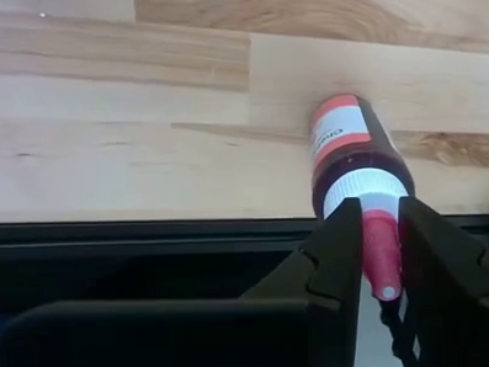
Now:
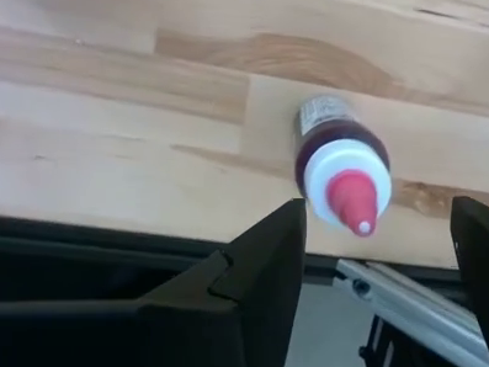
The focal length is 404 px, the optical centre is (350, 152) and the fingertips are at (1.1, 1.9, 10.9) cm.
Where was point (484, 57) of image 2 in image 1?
out of view
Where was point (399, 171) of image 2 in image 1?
[420, 125]
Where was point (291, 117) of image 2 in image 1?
[302, 78]
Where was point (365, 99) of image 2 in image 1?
[380, 49]
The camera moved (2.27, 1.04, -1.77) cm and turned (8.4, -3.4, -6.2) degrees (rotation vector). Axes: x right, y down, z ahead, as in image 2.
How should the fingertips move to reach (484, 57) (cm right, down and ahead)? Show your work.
Match in image 1: out of view, so can't triangulate
Depth by eye: about 22.8 cm
Right of the camera = (x - centre x) * depth / focal length = (484 - 350) * 22.8 / 404 = 7.6 cm
Down from the camera = (y - centre y) * depth / focal length = (57 - 152) * 22.8 / 404 = -5.4 cm
Offset = (right, down, depth) - fingertips = (7.6, -5.4, 22.8) - (1.1, 1.9, 10.9) = (6.5, -7.3, 11.9) cm
Between the fingers? no
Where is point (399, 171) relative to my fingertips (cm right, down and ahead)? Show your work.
Match in image 1: (420, 125)
Lens distortion: small
Corrected for the turn = (420, 125) rotated by (-8.4, 3.4, 6.2) degrees = (444, 193)
Parallax in x = 444 - 399 = 45 px
Pixels from centre = 444 - 350 = 94 px
Depth = (focal length * move right - pixels from centre * move ahead) / parallax = (404 * 2.27 - 94 * (-1.77)) / 45 = (917.08 - (-166.38)) / 45 = 1083.46 / 45 = 24.1 cm
Right of the camera = (x - centre x) * depth / focal length = (399 - 350) * 24.1 / 404 = 2.9 cm
Down from the camera = (y - centre y) * depth / focal length = (171 - 152) * 24.1 / 404 = 1.1 cm
Offset = (right, down, depth) - fingertips = (2.9, 1.1, 24.1) - (1.1, 1.9, 10.9) = (1.8, -0.8, 13.2) cm
Between the fingers? no
